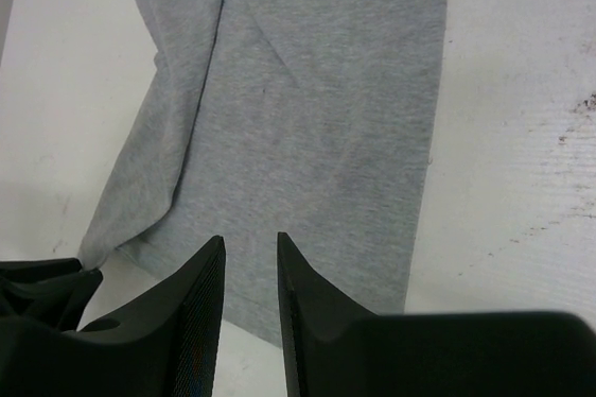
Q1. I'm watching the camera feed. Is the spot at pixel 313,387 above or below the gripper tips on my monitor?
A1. Below.

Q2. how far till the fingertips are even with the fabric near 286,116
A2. 133mm.

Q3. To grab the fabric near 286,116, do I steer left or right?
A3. Right.

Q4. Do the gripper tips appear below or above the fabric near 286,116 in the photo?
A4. Below.

